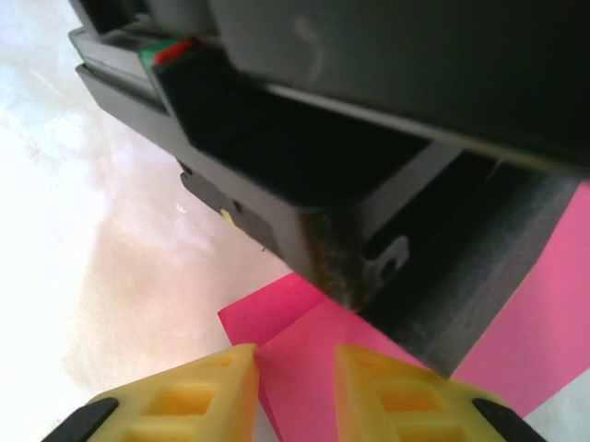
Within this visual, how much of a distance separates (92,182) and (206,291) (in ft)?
0.160

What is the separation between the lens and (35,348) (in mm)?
104

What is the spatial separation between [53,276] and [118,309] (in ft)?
0.069

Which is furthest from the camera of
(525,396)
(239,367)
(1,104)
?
(525,396)

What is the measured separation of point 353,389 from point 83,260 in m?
0.088

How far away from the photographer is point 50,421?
105 millimetres

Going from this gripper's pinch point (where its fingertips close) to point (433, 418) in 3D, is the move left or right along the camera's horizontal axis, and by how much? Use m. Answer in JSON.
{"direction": "right", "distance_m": 0.022}

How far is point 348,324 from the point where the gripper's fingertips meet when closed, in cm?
2.3

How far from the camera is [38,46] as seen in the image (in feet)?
0.354

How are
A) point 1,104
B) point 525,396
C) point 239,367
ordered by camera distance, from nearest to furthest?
point 239,367
point 1,104
point 525,396

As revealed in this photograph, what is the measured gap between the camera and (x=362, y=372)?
0.074m

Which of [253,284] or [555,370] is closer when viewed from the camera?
[253,284]

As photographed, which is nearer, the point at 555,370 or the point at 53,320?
the point at 53,320

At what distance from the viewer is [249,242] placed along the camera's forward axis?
4.84 inches

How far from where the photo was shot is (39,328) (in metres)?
0.105

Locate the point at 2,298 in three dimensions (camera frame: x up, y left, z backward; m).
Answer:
(-0.021, 0.084, -0.103)

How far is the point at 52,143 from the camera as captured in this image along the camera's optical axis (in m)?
0.108

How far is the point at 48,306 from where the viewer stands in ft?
0.347

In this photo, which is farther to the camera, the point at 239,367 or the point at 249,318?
the point at 249,318

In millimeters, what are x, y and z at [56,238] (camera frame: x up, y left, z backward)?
(-4, 71, -107)

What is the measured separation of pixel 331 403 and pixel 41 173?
0.111 m

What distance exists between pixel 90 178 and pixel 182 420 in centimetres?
8.3

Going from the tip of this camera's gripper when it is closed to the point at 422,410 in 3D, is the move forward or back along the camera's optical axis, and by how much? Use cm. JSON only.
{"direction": "back", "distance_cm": 2.2}

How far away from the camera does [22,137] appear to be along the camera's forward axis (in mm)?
106

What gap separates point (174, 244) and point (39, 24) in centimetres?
7.7

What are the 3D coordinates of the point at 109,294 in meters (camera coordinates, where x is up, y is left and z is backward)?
(-0.021, 0.057, -0.110)

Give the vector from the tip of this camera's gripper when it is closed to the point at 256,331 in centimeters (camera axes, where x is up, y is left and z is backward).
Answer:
(0.0, 1.3, -2.6)
